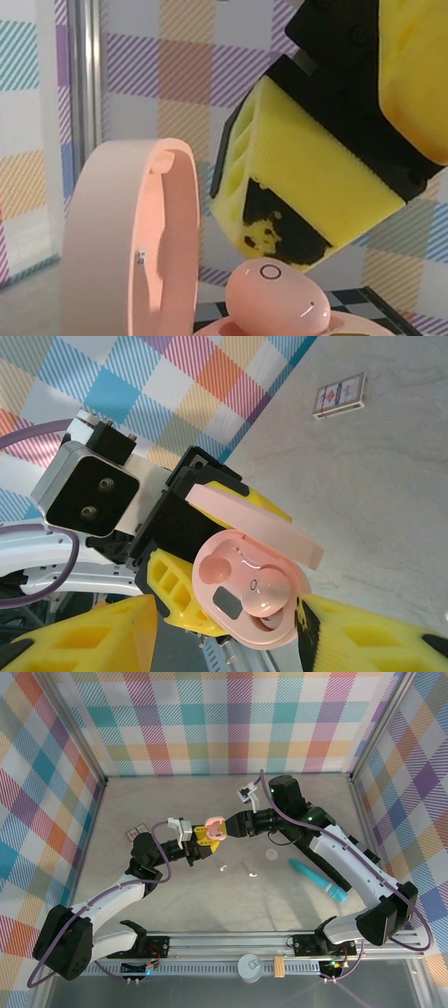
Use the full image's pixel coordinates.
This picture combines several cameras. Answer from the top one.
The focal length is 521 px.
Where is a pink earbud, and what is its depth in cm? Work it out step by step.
Location: (276, 303)
Edge pixels: (247, 334), (305, 276)
Size in pixels = √((305 - 247)² + (334 - 276)²) = 82 px
Real size ≈ 1.6 cm
Depth = focal length · real size / size in pixels = 521 · 1.6 / 82 = 10.2 cm
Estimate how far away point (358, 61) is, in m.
0.16
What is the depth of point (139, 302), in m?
0.08
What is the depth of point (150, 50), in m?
0.78
